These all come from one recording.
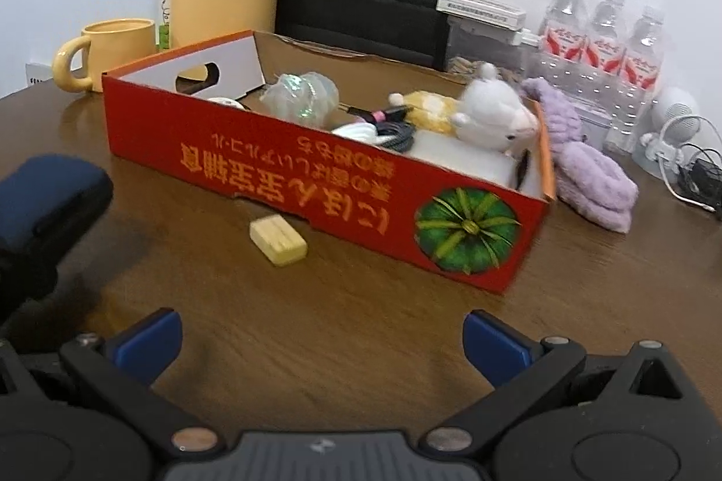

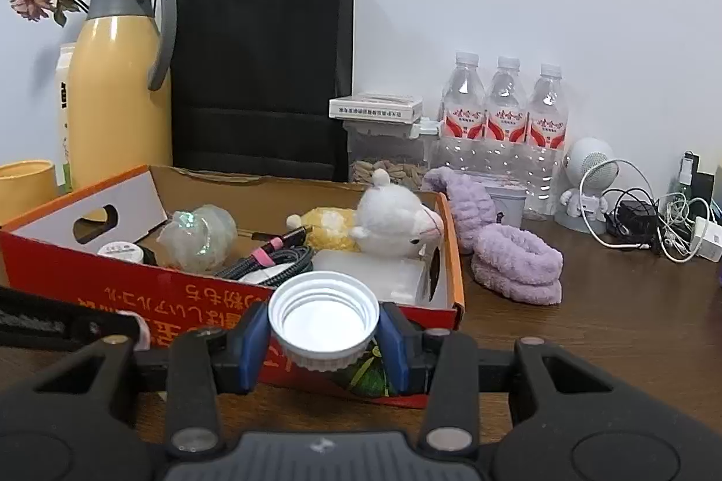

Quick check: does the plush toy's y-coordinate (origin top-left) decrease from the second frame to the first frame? yes
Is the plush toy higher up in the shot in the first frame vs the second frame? yes
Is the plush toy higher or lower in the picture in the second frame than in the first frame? lower
